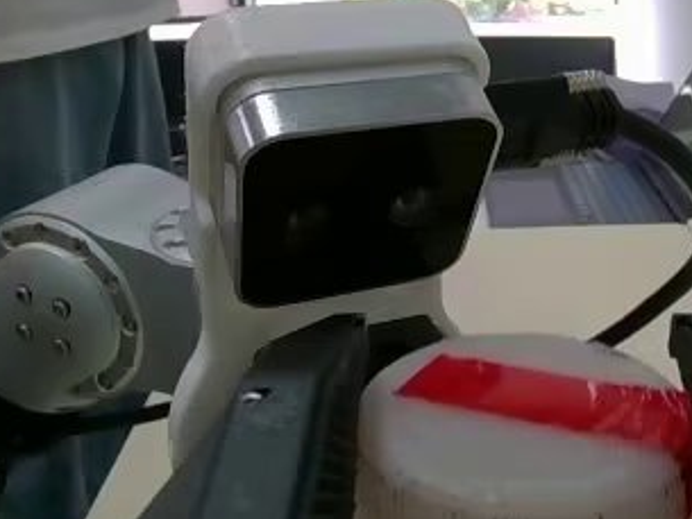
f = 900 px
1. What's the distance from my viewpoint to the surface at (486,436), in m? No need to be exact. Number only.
0.09
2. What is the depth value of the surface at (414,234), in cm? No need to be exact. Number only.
14
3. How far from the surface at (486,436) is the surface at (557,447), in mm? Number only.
7
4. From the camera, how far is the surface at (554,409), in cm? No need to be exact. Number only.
9
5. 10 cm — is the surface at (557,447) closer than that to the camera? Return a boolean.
true
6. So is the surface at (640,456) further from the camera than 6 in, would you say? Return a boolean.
false
